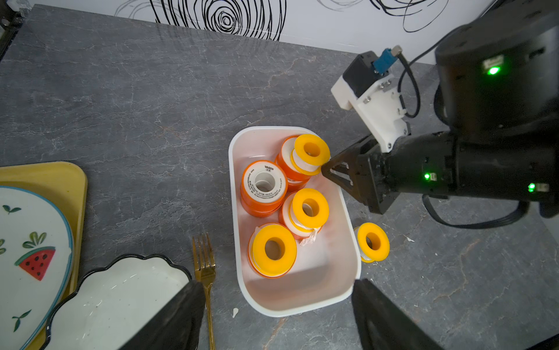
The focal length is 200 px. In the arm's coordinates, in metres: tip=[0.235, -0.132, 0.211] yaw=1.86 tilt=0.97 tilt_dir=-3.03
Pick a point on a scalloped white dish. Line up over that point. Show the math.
Scalloped white dish: at (121, 294)
Where the gripper would land: (246, 285)
Offset right in the picture: about -0.143 m
Offset up in the picture: about -0.008 m
Picture right, in the arm's axes = (cos(yaw), sin(yaw)) = (cos(1.86), sin(1.86)) = (-0.285, 0.958)
Picture up, in the arm's axes = (-sin(yaw), cos(yaw)) = (-0.958, -0.285)
Move = offset right * picture right + offset up * picture up = -0.143 * (-0.285, 0.958) + (-0.008) * (-0.958, -0.285) = (0.048, -0.135) m
Goal = tip + move = (0.235, -0.132) + (0.048, -0.135) = (0.283, -0.267) m
Length of the move = sqrt(0.048^2 + (-0.135)^2) = 0.143 m
Lined up before moving (within 0.02 m)? 0.143 >= 0.02, so no
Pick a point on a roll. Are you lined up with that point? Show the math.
Roll: at (272, 244)
Where the gripper would land: (246, 285)
Offset right in the picture: about 0.037 m
Offset up in the picture: about 0.048 m
Picture right, in the arm's axes = (cos(yaw), sin(yaw)) = (cos(1.86), sin(1.86)) = (-0.285, 0.958)
Picture up, in the arm's axes = (-sin(yaw), cos(yaw)) = (-0.958, -0.285)
Move = offset right * picture right + offset up * picture up = 0.037 * (-0.285, 0.958) + 0.048 * (-0.958, -0.285) = (-0.057, 0.022) m
Goal = tip + move = (0.235, -0.132) + (-0.057, 0.022) = (0.178, -0.110) m
Length of the move = sqrt((-0.057)^2 + 0.022^2) = 0.061 m
Lined up (within 0.02 m)? 0.061 >= 0.02, so no
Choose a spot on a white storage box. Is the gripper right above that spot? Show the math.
White storage box: at (317, 283)
Where the gripper would land: (246, 285)
Offset right in the picture: about 0.111 m
Offset up in the picture: about 0.001 m
Picture right, in the arm's axes = (cos(yaw), sin(yaw)) = (cos(1.86), sin(1.86)) = (-0.285, 0.958)
Picture up, in the arm's axes = (-sin(yaw), cos(yaw)) = (-0.958, -0.285)
Move = offset right * picture right + offset up * picture up = 0.111 * (-0.285, 0.958) + 0.001 * (-0.958, -0.285) = (-0.033, 0.106) m
Goal = tip + move = (0.235, -0.132) + (-0.033, 0.106) = (0.202, -0.026) m
Length of the move = sqrt((-0.033)^2 + 0.106^2) = 0.111 m
Lined up (within 0.02 m)? 0.111 >= 0.02, so no
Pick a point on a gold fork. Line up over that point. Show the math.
Gold fork: at (204, 264)
Where the gripper would land: (246, 285)
Offset right in the picture: about -0.054 m
Offset up in the picture: about 0.025 m
Picture right, in the arm's axes = (cos(yaw), sin(yaw)) = (cos(1.86), sin(1.86)) = (-0.285, 0.958)
Picture up, in the arm's axes = (-sin(yaw), cos(yaw)) = (-0.958, -0.285)
Move = offset right * picture right + offset up * picture up = -0.054 * (-0.285, 0.958) + 0.025 * (-0.958, -0.285) = (-0.009, -0.059) m
Goal = tip + move = (0.235, -0.132) + (-0.009, -0.059) = (0.226, -0.191) m
Length of the move = sqrt((-0.009)^2 + (-0.059)^2) = 0.060 m
Lined up before moving (within 0.02 m)? 0.060 >= 0.02, so no
